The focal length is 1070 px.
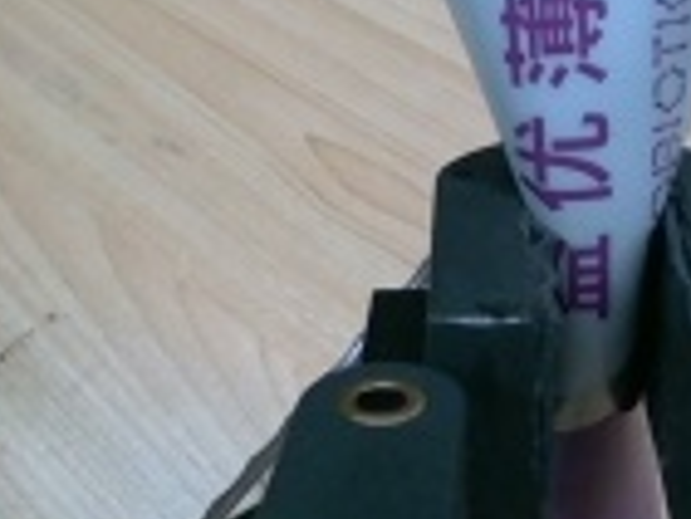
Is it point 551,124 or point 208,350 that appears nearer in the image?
point 551,124

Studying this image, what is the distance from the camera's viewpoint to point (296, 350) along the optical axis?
10.17 inches

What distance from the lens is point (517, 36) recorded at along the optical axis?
3.16 inches

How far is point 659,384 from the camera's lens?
9.1 cm

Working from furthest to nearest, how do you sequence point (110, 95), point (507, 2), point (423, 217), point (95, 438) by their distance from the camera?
point (110, 95) > point (423, 217) > point (95, 438) > point (507, 2)

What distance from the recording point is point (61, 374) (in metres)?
0.263

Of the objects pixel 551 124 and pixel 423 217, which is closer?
pixel 551 124

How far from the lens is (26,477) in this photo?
9.85 inches

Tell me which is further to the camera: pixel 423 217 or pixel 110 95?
pixel 110 95

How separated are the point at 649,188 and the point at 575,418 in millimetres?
22

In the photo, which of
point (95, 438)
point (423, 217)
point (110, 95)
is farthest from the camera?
point (110, 95)

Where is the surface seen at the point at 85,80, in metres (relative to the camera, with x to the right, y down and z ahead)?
(-0.074, -0.053, 0.319)

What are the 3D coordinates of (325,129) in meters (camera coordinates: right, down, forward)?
(-0.005, -0.036, 0.298)

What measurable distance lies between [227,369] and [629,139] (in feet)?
0.607

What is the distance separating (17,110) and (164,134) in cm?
4.6

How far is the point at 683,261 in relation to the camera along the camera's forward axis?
3.34 inches

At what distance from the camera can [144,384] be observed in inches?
10.21

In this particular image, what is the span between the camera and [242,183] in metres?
0.289

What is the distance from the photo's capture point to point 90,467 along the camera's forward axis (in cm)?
25.0

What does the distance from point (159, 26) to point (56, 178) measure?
6.3 cm

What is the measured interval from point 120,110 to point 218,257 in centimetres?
6.2

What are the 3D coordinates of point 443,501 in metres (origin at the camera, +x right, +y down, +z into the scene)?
(0.006, 0.014, 0.063)

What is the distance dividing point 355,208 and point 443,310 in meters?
0.203
